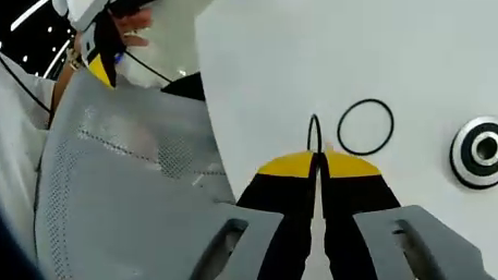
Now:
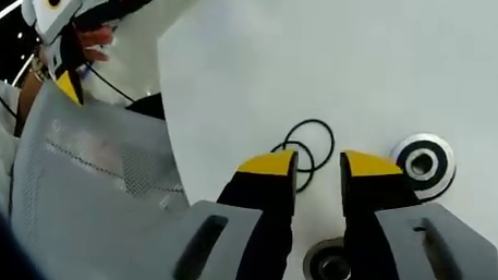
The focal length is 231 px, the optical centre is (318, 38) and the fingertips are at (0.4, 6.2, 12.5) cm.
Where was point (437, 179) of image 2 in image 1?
out of view
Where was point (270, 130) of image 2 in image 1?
[322, 110]
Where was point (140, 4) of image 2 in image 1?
out of view
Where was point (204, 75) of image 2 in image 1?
[246, 55]
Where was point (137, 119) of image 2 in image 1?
[175, 101]
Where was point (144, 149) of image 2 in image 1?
[182, 132]
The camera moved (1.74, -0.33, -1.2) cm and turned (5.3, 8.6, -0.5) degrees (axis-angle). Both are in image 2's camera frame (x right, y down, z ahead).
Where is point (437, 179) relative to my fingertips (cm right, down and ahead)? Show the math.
In image 1: out of view, so can't triangulate
Depth by eye ≈ 10.0 cm
Right of the camera ≈ 6.7 cm
Down from the camera ≈ 7.9 cm
From the fingertips = (right, down, depth) − fingertips = (6.7, 7.9, 10.0) − (0.4, 6.2, 12.5) = (6.3, 1.7, -2.5) cm
Is that point where the fingertips would close? no
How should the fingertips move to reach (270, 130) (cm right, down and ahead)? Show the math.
In image 1: (322, 110)
Lens distortion: too large to triangulate
Depth by eye ≈ 18.7 cm
Right of the camera ≈ -4.2 cm
Down from the camera ≈ 8.0 cm
From the fingertips = (right, down, depth) − fingertips = (-4.2, 8.0, 18.7) − (0.4, 6.2, 12.5) = (-4.6, 1.8, 6.2) cm
Is that point where the fingertips would close? no
